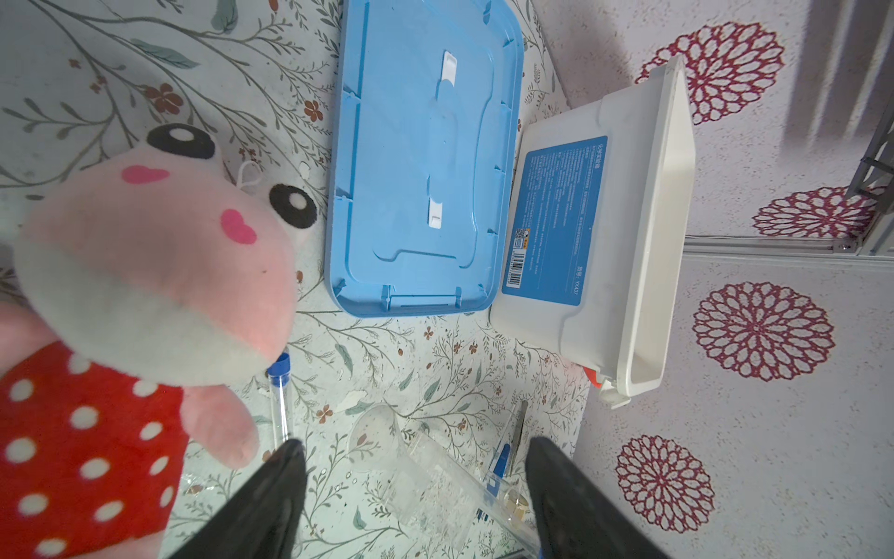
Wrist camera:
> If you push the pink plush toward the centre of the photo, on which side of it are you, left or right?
left
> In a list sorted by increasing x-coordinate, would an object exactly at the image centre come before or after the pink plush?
after
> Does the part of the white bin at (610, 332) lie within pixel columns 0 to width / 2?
no
